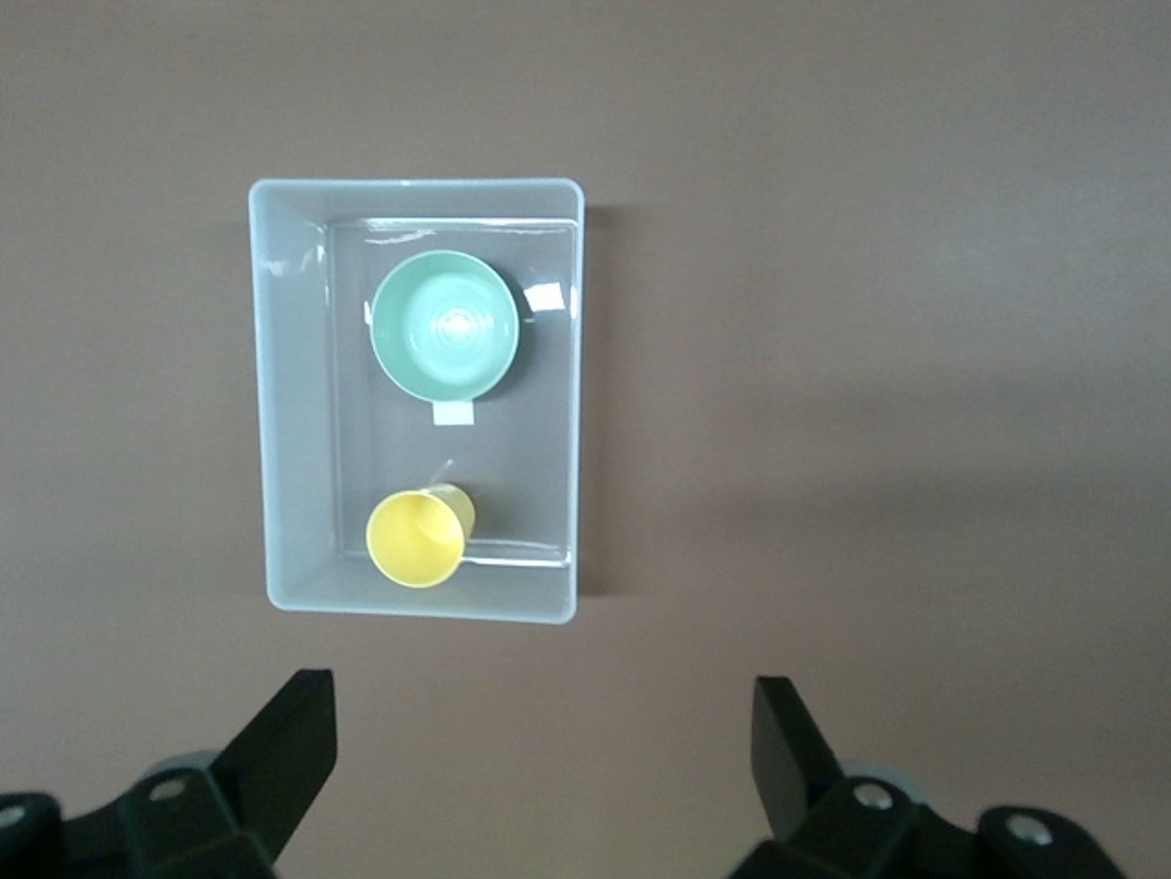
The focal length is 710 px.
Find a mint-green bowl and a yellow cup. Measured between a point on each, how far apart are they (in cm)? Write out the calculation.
Mint-green bowl: at (445, 321), depth ≈ 60.7 cm
Yellow cup: at (421, 530), depth ≈ 58.2 cm
Offset in the image plane ≈ 17.6 cm
Depth offset = 60.7 − 58.2 = 2.5 cm
Straight-line distance = √(offset in the image plane² + depth offset²) = √(17.6² + 2.5²) = 17.8 cm
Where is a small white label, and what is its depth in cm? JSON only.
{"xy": [449, 412], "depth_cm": 61.8}
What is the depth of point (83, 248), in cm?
61.9
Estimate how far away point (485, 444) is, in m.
0.619
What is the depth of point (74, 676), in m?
0.672
